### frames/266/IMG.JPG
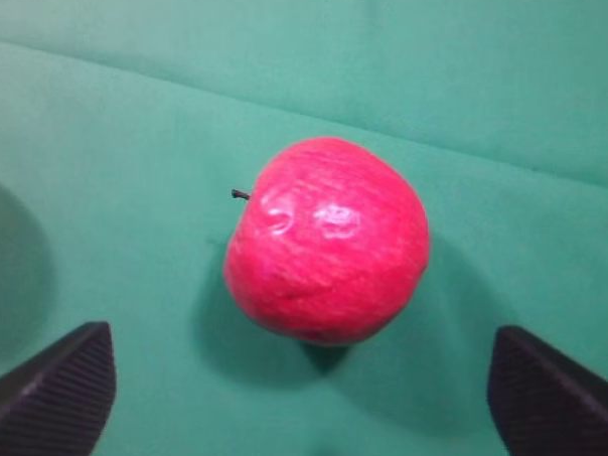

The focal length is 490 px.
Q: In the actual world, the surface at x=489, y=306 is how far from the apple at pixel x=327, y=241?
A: approximately 0.115 m
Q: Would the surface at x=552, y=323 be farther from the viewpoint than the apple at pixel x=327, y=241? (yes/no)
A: yes
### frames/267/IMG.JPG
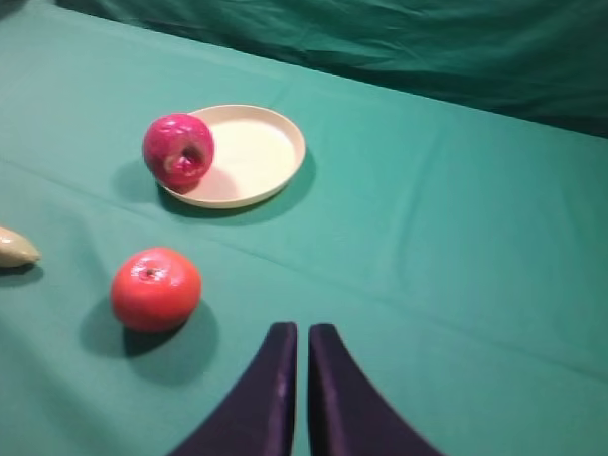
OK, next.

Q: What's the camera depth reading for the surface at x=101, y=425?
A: approximately 0.394 m
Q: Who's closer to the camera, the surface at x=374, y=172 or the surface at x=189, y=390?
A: the surface at x=189, y=390
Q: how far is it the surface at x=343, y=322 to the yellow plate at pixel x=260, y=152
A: approximately 0.259 m
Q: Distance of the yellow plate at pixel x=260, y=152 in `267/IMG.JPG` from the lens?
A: approximately 0.617 m
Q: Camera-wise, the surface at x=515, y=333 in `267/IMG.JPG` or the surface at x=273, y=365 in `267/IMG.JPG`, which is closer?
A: the surface at x=273, y=365 in `267/IMG.JPG`
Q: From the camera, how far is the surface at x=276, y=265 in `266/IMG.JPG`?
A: approximately 0.157 m
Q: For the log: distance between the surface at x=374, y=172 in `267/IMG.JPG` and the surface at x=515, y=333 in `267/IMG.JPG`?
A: approximately 0.243 m
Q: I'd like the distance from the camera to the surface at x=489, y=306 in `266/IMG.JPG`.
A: approximately 0.233 m
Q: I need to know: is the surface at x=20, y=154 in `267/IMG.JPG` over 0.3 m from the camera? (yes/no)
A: yes
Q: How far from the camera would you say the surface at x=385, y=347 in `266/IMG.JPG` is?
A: approximately 0.230 m
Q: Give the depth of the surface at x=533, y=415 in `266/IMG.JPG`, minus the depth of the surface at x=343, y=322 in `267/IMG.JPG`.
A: -0.355 m
